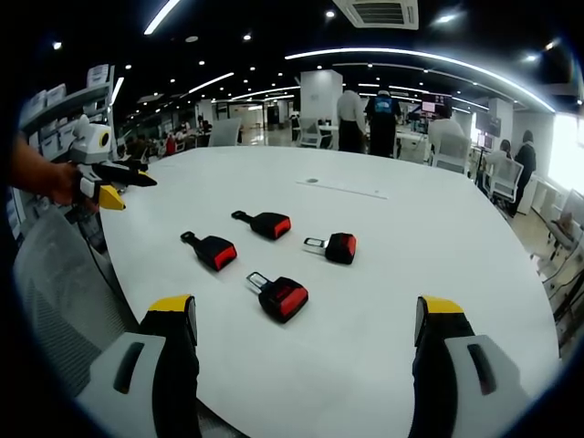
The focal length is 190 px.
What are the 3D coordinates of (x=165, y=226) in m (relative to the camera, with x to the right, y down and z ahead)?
(-0.347, 0.029, 0.424)

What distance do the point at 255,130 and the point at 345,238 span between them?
21.214 ft

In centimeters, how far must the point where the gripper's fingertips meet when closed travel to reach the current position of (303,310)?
12.6

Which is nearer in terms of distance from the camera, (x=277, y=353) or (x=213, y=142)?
(x=277, y=353)

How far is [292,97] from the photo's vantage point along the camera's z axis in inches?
227.18

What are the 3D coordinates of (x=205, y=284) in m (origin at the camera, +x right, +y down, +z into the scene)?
(-0.145, 0.109, 0.269)

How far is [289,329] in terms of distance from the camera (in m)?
0.208

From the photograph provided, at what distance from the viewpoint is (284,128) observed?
5.852 meters

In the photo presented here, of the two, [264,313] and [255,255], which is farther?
[255,255]

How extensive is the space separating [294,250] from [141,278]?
0.997 ft

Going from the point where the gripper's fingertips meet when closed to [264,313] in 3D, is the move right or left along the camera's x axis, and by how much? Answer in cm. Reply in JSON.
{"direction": "left", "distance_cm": 4.8}

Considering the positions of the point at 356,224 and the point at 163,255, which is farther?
the point at 356,224

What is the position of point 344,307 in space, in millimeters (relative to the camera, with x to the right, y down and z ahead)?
(64, 125, 235)

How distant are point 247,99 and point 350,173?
22.826 feet

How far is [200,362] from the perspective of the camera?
0.154 meters

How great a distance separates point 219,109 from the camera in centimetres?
584.1

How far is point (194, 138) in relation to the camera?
4115mm

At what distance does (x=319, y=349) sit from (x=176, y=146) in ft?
16.651

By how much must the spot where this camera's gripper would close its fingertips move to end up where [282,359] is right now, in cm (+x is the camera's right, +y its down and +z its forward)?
(-2.1, 9.8, 4.6)

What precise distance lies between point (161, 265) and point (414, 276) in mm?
464

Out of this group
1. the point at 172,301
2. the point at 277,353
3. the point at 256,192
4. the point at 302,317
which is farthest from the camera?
the point at 256,192

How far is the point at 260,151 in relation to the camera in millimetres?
1302

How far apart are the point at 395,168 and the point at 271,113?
6.166 m

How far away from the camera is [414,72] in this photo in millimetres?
3736

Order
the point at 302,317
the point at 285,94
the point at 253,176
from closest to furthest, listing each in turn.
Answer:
the point at 302,317, the point at 253,176, the point at 285,94

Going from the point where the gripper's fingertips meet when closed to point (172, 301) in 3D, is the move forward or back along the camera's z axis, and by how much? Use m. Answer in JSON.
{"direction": "back", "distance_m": 0.042}

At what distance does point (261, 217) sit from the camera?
0.398 metres
